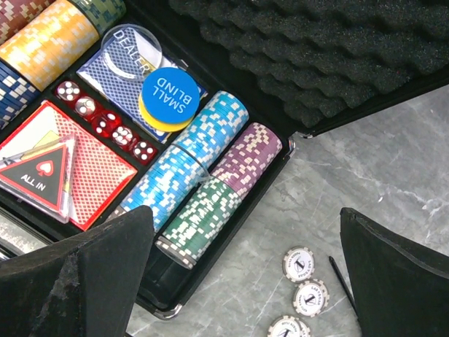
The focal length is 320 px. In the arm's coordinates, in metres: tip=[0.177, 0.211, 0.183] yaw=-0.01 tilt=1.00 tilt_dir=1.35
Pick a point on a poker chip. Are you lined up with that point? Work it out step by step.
Poker chip: pixel (297, 265)
Going straight down, the gripper lands at: (204, 209)
Gap right in the picture ≈ 0.111 m
Gap up in the picture ≈ -0.062 m
Picture right, in the arm's axes = (cos(yaw), sin(yaw)) = (cos(-0.01), sin(-0.01)) = (1.000, -0.010)
Picture up, in the arm's axes = (-sin(yaw), cos(yaw)) = (0.010, 1.000)
Move = gap right × picture right + gap up × picture up = 0.111 × (1.000, -0.010) + (-0.062) × (0.010, 1.000) = (0.110, -0.063) m
New position = tip + move = (0.177, 0.211) + (0.110, -0.063) = (0.287, 0.148) m
Distance to move = √(0.110² + (-0.063)²) = 0.127 m
Lined up (within 0.02 m)? 0.127 ≥ 0.02, so no
